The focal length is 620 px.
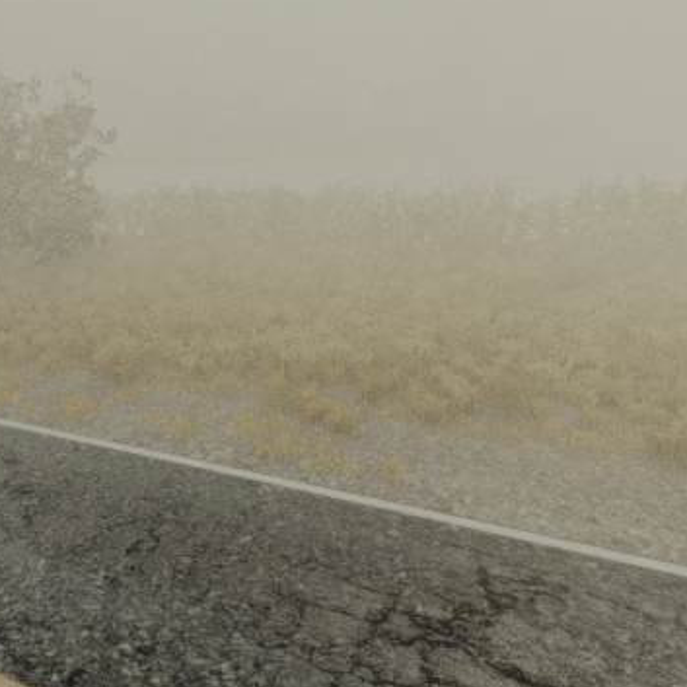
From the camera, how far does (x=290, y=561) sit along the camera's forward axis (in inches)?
241

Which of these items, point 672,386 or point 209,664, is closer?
point 209,664

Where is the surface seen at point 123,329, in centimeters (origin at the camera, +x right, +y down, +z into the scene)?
(-480, -29, 1296)

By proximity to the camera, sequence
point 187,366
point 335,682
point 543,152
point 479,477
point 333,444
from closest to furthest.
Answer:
point 335,682 → point 479,477 → point 333,444 → point 187,366 → point 543,152

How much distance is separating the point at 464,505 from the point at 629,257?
447 inches

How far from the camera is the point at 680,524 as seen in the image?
715 cm

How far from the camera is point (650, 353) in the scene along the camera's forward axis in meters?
11.2

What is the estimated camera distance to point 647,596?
5882 mm

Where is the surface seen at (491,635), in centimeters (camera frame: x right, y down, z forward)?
(119, 243, 534)

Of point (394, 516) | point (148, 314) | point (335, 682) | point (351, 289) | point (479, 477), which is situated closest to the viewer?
point (335, 682)

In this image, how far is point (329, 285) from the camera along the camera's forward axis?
1530cm

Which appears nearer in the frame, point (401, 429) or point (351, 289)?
point (401, 429)

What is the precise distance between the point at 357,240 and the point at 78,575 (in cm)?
1657

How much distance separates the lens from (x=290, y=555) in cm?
622

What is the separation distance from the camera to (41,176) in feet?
59.3

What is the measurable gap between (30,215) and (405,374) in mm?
13841

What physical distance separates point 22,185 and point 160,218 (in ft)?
21.3

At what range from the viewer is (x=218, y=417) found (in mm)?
9503

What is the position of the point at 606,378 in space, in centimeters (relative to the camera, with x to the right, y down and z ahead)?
(390, 55, 1016)

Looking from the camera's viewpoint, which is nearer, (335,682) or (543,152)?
(335,682)
